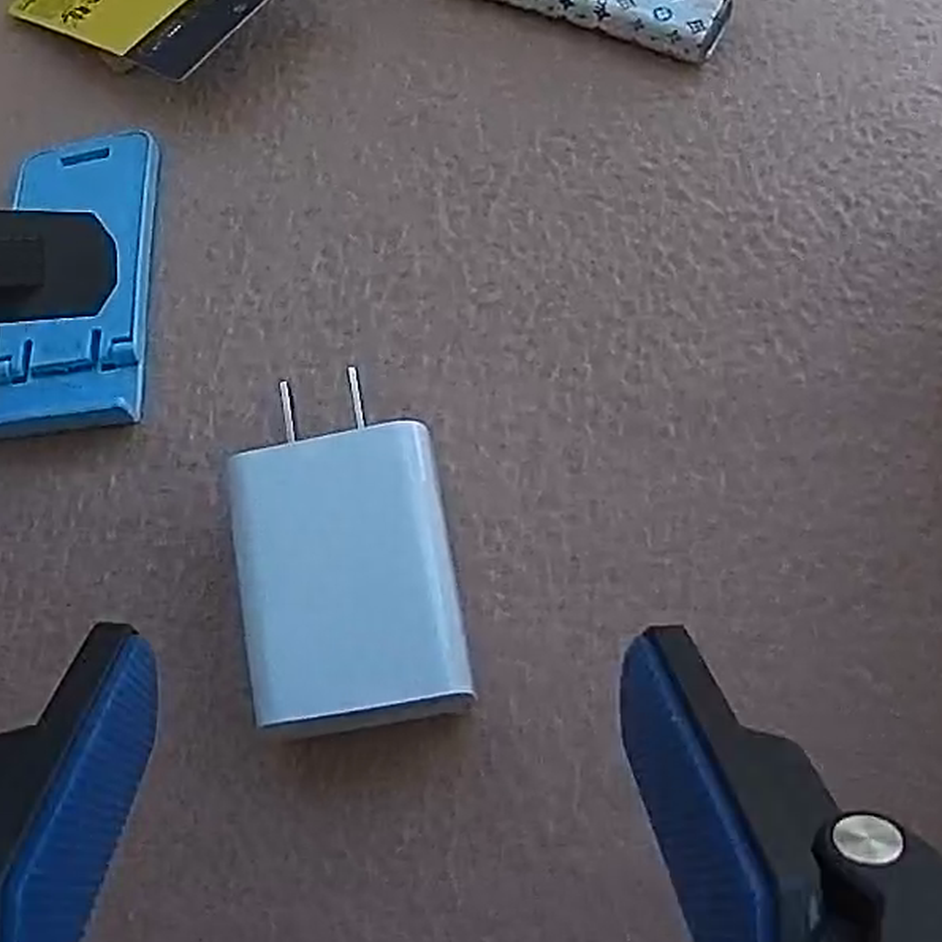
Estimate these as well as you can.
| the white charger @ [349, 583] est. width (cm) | 3 |
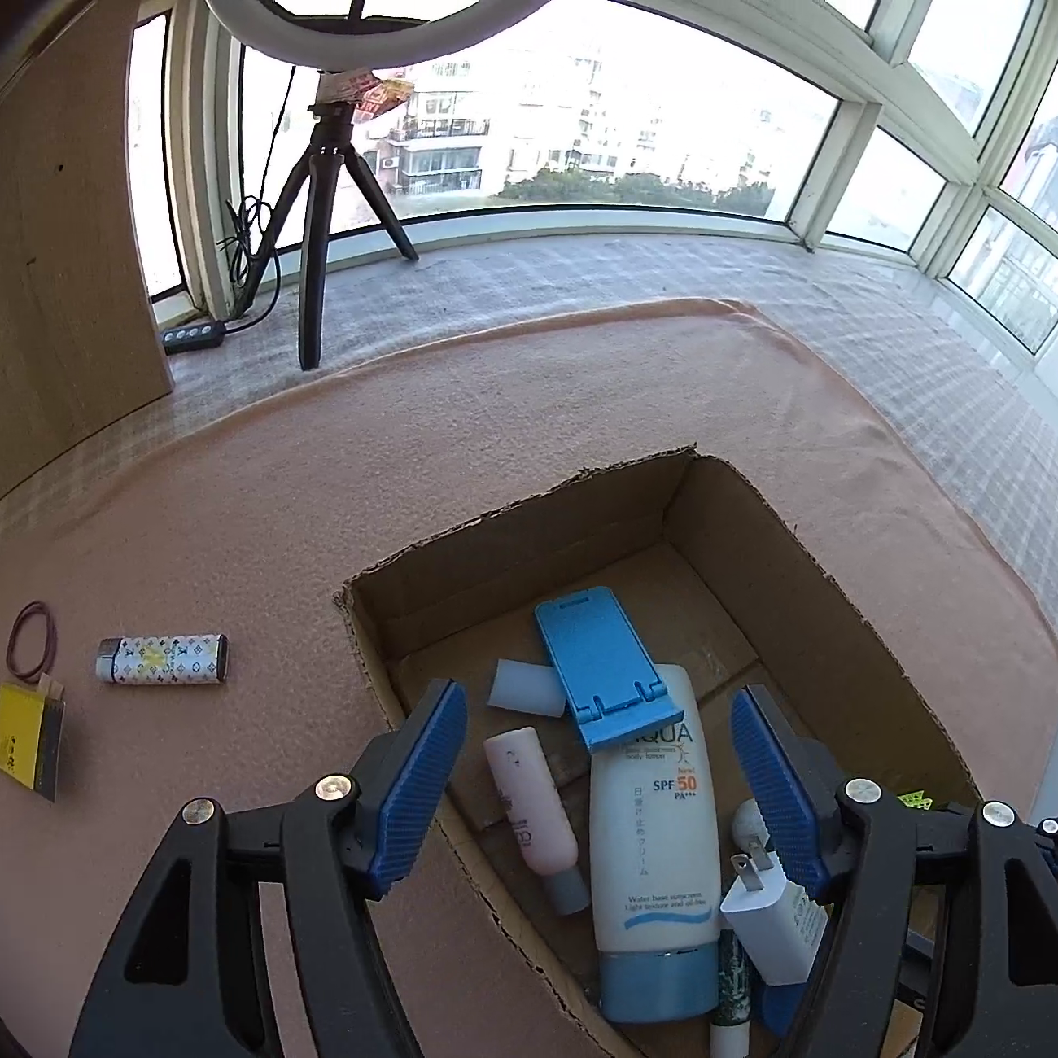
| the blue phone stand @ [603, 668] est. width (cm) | 4 |
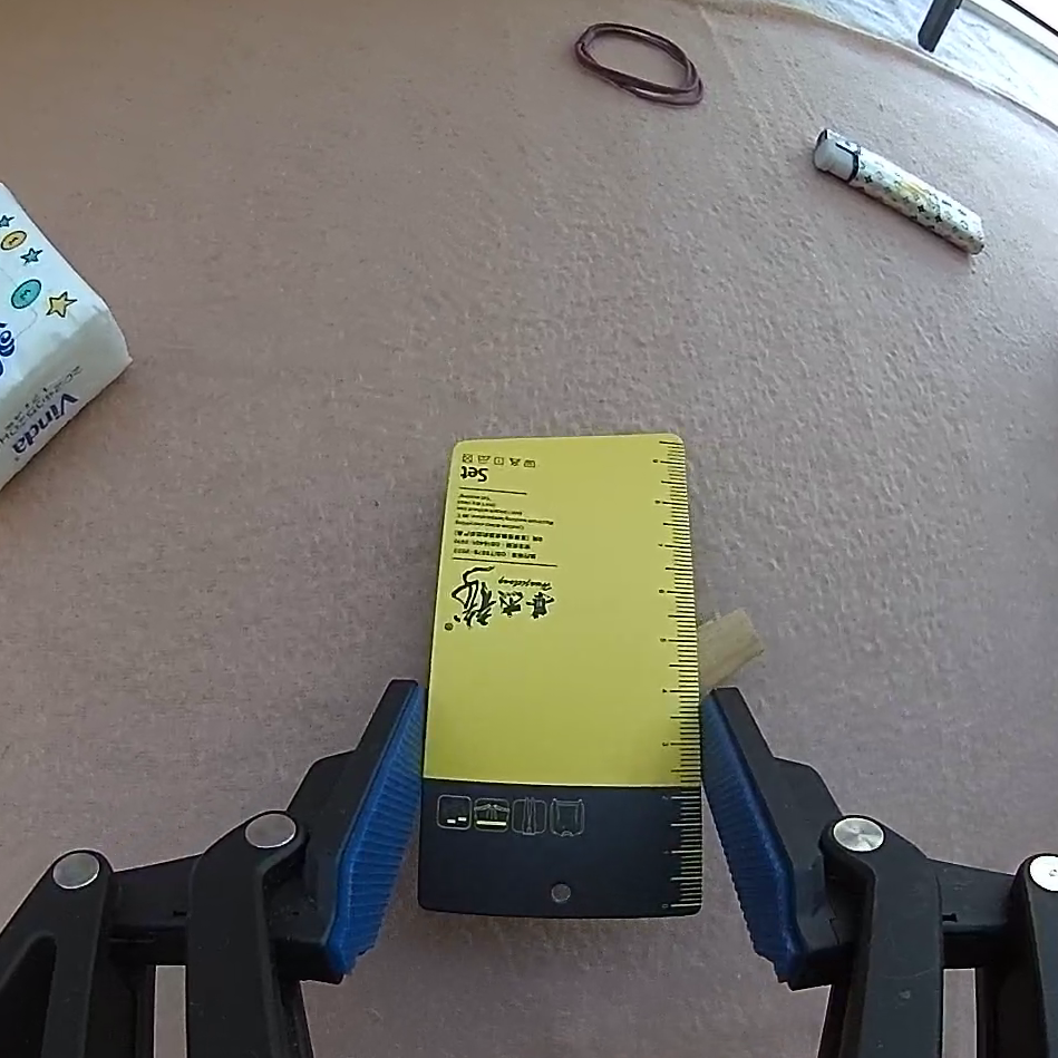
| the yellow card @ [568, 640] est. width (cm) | 5 |
